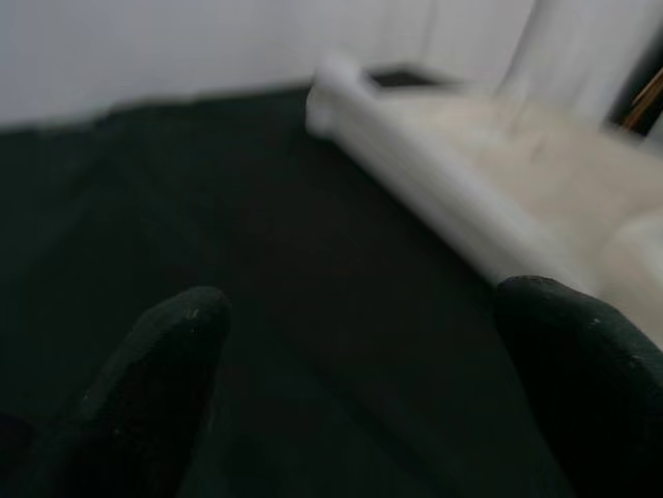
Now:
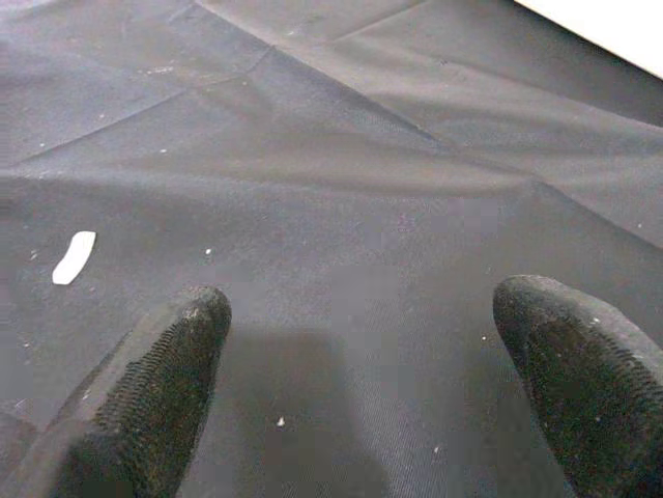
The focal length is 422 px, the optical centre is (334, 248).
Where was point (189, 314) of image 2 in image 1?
on the gripper
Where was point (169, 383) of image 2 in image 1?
on the gripper
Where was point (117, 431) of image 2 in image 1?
on the gripper
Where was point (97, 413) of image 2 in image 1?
on the gripper
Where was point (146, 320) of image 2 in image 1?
on the gripper
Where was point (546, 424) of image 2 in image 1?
on the gripper
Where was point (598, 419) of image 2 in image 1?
on the gripper
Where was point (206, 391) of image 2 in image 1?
on the gripper
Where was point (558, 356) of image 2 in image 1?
on the gripper
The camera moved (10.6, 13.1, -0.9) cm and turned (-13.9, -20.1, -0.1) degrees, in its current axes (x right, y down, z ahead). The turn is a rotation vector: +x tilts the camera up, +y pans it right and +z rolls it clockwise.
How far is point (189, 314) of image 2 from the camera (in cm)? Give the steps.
Same point in image 1: it moves with the camera, so can't triangulate
Estimated depth ≈ 7.9 cm
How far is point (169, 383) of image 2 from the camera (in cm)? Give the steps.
Same point in image 1: it moves with the camera, so can't triangulate
Estimated depth ≈ 7.0 cm
